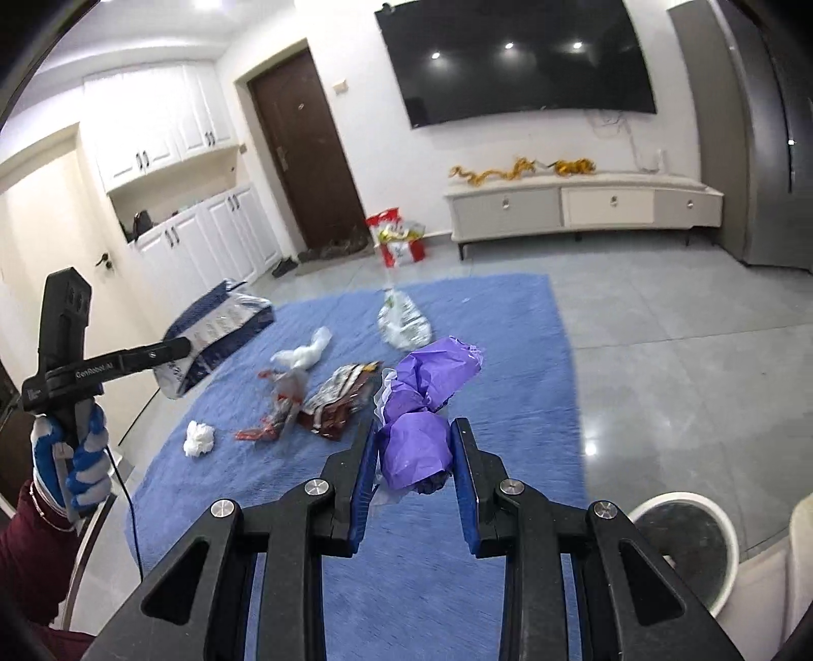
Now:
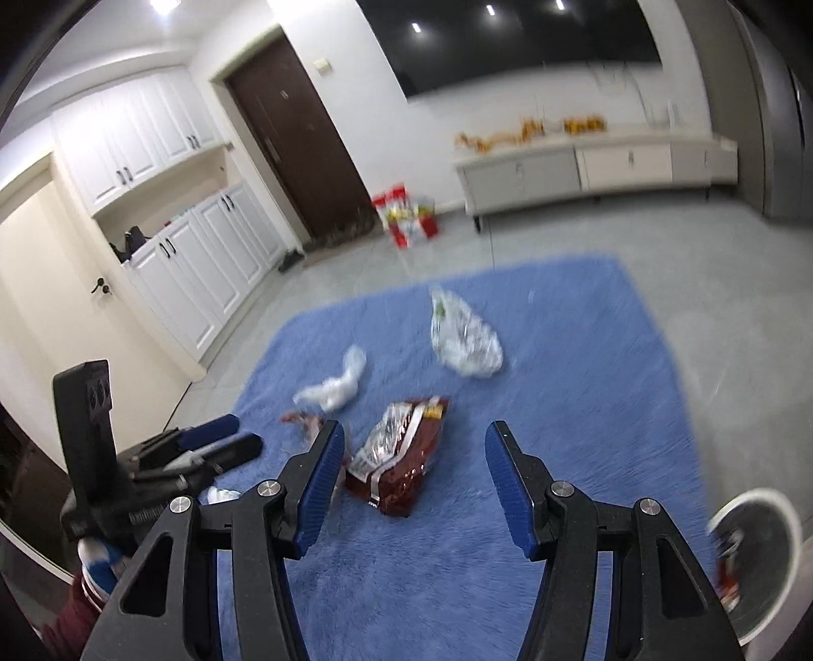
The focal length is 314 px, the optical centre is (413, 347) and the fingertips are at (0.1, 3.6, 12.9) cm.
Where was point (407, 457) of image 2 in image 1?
[345, 397]
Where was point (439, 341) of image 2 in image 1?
[384, 323]
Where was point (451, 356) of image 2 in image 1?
[390, 332]
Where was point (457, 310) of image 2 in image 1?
[402, 303]
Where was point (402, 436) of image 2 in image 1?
[344, 384]
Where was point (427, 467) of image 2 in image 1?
[358, 405]
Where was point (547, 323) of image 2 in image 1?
[474, 318]
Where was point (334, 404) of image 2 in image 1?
[301, 365]
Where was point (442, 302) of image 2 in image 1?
[392, 296]
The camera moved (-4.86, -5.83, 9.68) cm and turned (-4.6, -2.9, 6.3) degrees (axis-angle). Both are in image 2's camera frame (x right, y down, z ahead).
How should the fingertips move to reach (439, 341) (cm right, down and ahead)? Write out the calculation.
Match in image 1: (384, 323)
Lens distortion: small
Corrected for the turn = (384, 323) rotated by (4.6, 2.9, -6.3) degrees = (396, 300)
Disparity in x = 396 − 439 = -43 px
Pixels from centre = 396 − 413 = -17 px
Depth = (focal length × move right − pixels from centre × move ahead) ÷ disparity = (314 × (-4.86) − (-17) × 9.68) ÷ (-43) = (-1526.04 − (-164.56)) ÷ (-43) = -1361.48 ÷ (-43) = 31.7 cm
Right of the camera = (x − centre x) × depth ÷ focal length = (439 − 413) × 31.7 ÷ 314 = 2.6 cm
Down from the camera = (y − centre y) × depth ÷ focal length = (341 − 347) × 31.7 ÷ 314 = -0.6 cm
From the fingertips = (right, down, depth) − fingertips = (2.6, -0.6, 31.7) − (0.1, 3.6, 12.9) = (2.5, -4.2, 18.8) cm
Is that point where the fingertips would close? no
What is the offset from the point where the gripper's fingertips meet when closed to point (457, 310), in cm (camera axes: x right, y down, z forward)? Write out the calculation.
Match in image 1: (402, 303)
Lens distortion: small
Corrected for the turn = (402, 303) rotated by (4.6, 2.9, -6.3) degrees = (412, 278)
Disparity in x = 412 − 457 = -45 px
Pixels from centre = 412 − 413 = -1 px
Depth = (focal length × move right − pixels from centre × move ahead) ÷ disparity = (314 × (-4.86) − (-1) × 9.68) ÷ (-45) = (-1526.04 − (-9.68)) ÷ (-45) = -1516.36 ÷ (-45) = 33.7 cm
Right of the camera = (x − centre x) × depth ÷ focal length = (457 − 413) × 33.7 ÷ 314 = 4.7 cm
Down from the camera = (y − centre y) × depth ÷ focal length = (310 − 347) × 33.7 ÷ 314 = -4.0 cm
From the fingertips = (right, down, depth) − fingertips = (4.7, -4.0, 33.7) − (0.1, 3.6, 12.9) = (4.6, -7.6, 20.8) cm
Is that point where the fingertips would close? no
